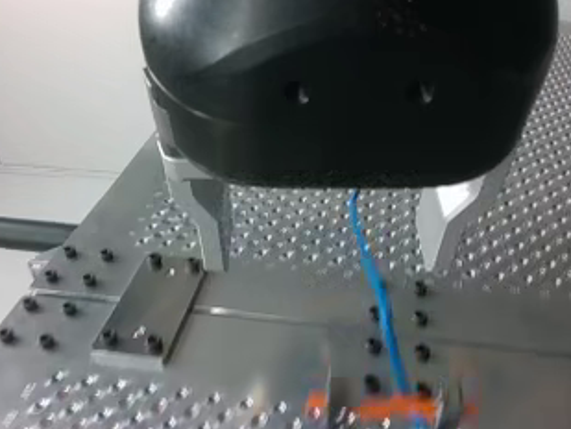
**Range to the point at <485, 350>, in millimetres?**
The depth is 360 mm.

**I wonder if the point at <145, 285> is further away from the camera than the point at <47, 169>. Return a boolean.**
False

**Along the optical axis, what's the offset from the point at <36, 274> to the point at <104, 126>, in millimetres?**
Around 1265 mm deeper.

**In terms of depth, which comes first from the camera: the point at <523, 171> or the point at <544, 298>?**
The point at <544, 298> sits closer.

